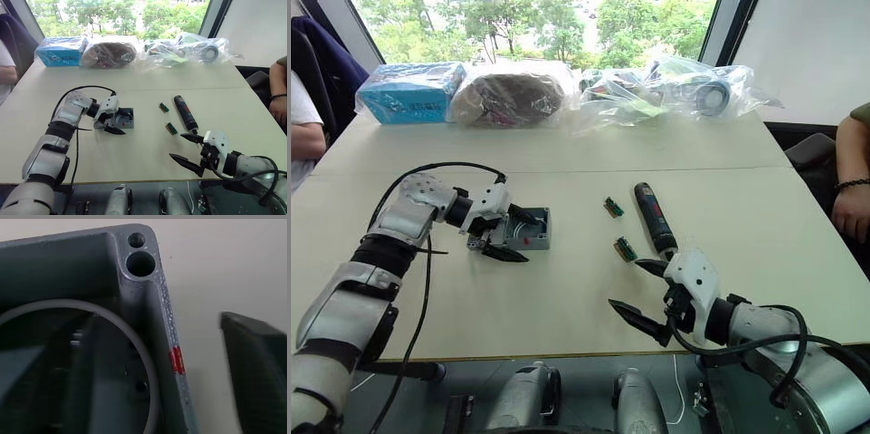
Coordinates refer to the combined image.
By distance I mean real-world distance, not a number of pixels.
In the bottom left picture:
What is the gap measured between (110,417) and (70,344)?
40mm

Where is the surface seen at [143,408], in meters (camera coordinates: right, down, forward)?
(0.000, 0.026, 0.111)

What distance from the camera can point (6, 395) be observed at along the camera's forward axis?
0.065 m

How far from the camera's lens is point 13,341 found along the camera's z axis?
11.7 centimetres

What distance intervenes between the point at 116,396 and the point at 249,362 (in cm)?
4.8

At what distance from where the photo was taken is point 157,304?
0.087 m

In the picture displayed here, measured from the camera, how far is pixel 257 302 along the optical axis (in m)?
0.124

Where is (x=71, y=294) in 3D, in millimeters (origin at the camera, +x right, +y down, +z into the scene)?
(-25, -11, 116)

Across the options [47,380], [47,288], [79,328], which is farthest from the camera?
[47,288]

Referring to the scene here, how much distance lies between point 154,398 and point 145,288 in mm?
35

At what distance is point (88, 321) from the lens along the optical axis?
9.3 centimetres

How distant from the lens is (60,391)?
0.213ft

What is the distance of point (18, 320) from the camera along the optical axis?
11.8 cm

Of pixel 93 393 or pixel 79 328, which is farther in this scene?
pixel 93 393

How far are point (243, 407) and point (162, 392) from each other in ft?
0.077

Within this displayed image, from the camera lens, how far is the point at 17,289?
0.107 meters

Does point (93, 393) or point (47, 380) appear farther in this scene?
point (93, 393)
